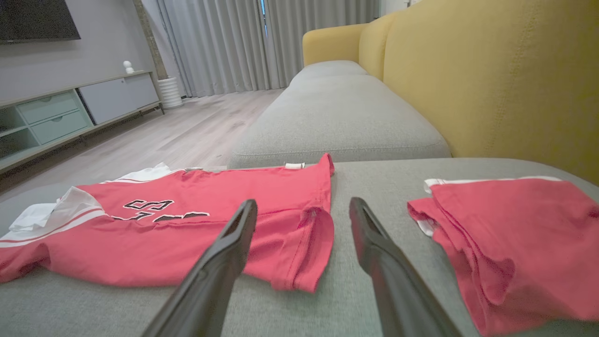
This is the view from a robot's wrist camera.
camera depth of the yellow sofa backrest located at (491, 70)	0.42 metres
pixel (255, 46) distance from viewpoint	3.28 metres
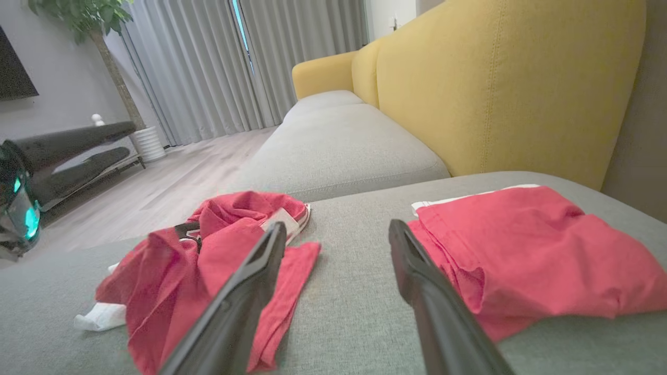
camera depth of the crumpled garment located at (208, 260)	0.23 metres
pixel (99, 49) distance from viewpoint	2.47 metres
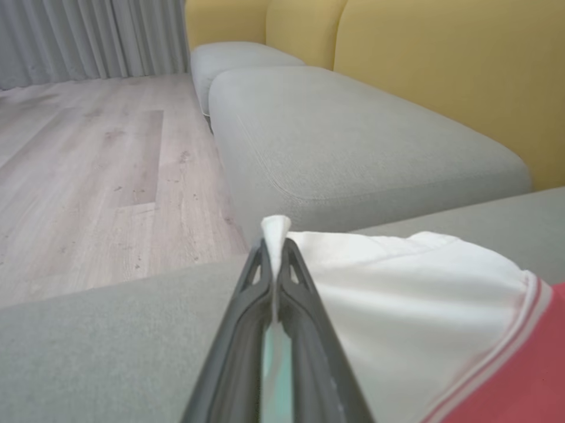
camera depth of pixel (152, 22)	2.79 metres
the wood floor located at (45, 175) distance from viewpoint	1.20 metres
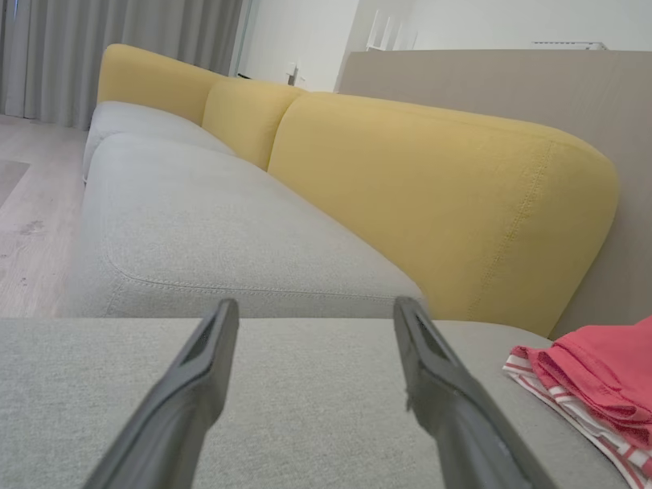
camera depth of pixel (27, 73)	2.78 metres
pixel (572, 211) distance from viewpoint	0.70 metres
